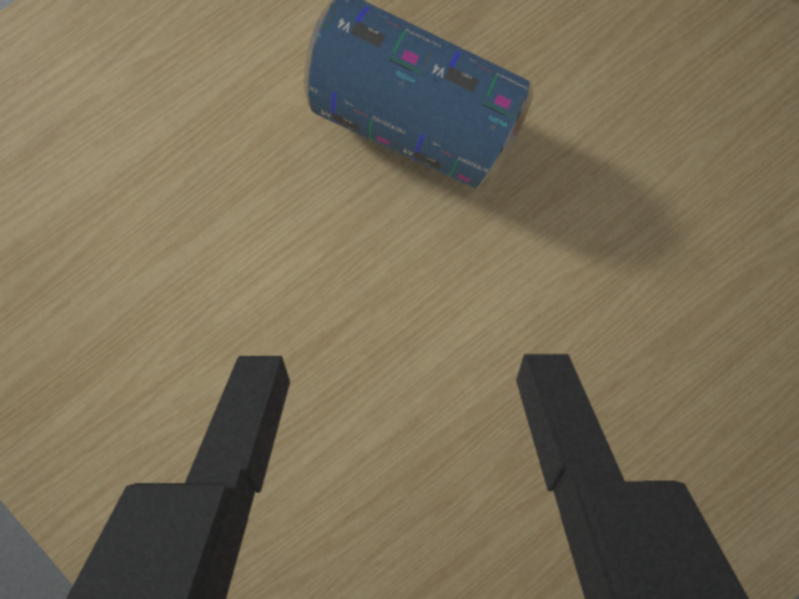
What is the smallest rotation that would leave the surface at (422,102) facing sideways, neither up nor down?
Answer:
Around 61°
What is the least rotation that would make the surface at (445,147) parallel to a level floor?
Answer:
Around 58°
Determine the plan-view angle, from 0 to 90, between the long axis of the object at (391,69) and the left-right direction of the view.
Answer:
Around 24°
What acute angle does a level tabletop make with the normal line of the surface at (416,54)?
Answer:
Around 82°
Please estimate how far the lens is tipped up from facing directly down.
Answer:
Around 3°
